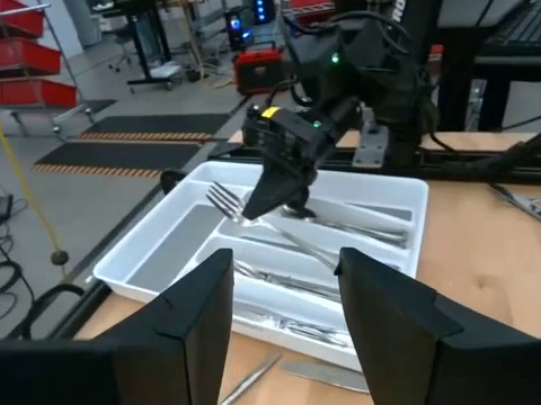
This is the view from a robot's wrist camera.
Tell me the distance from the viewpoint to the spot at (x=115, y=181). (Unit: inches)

101.4 inches.

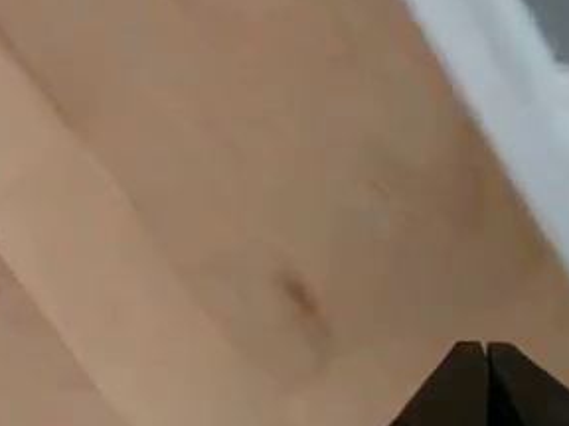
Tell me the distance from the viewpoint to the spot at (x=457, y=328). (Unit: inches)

6.3 inches.

